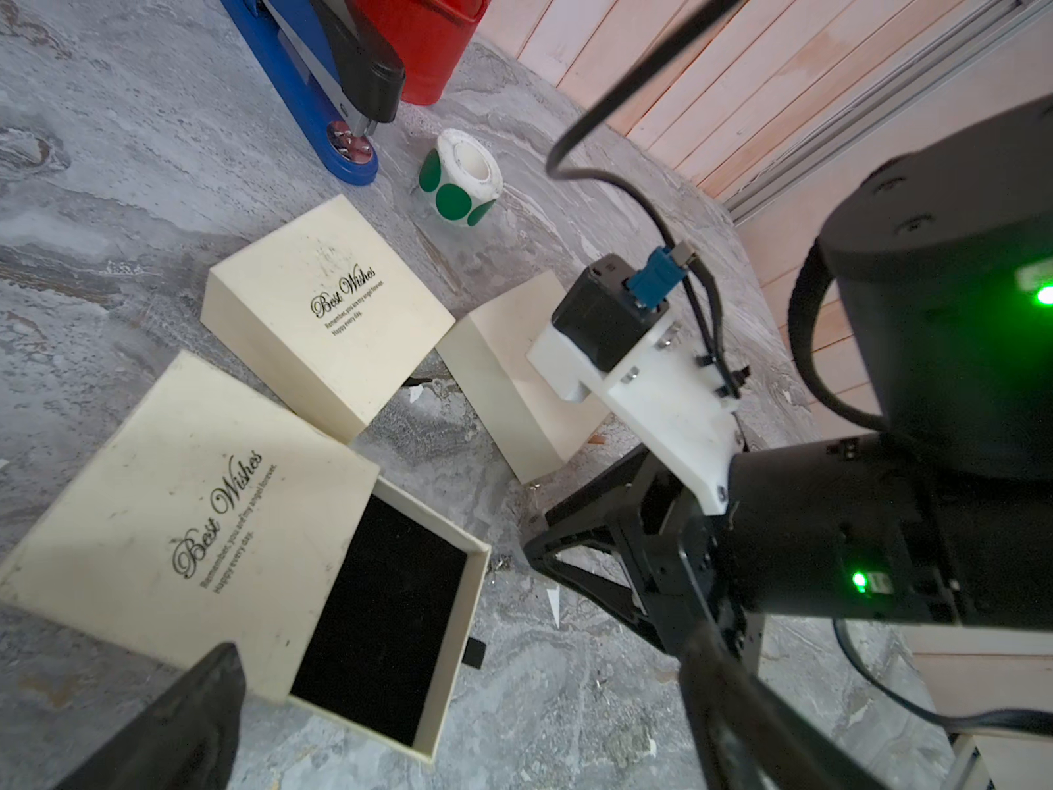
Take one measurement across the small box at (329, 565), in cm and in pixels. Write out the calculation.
Actual size ~ 13.7 cm
Edge pixels: (81, 472), (471, 619)
Size in the image = sqrt((471 - 81)**2 + (619 - 472)**2) = 417 px
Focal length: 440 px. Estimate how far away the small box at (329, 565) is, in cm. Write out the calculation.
Depth = focal length * actual size / size in the image = 440 * 13.7 / 417 = 14.5 cm
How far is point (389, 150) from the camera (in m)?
0.295
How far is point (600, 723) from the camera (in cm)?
22.8
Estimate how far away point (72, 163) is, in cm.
18.3
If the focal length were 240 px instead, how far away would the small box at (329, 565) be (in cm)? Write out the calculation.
Depth = focal length * actual size / size in the image = 240 * 13.7 / 417 = 7.9 cm
